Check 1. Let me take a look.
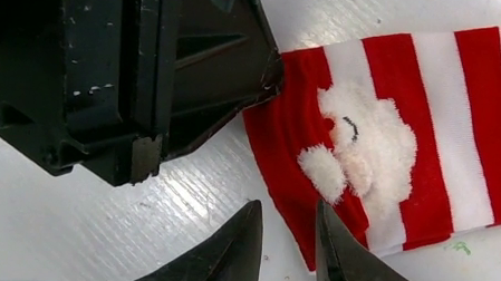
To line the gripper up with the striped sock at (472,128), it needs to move 7.0 cm right.
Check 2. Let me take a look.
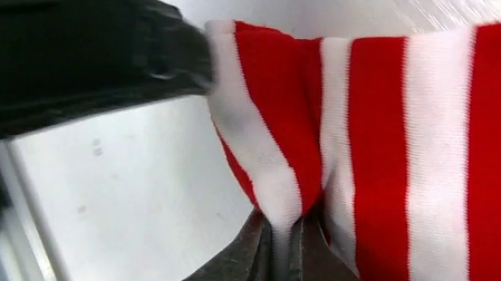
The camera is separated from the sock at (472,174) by 11.2 cm.
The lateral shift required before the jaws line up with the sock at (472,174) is 4.9 cm right.
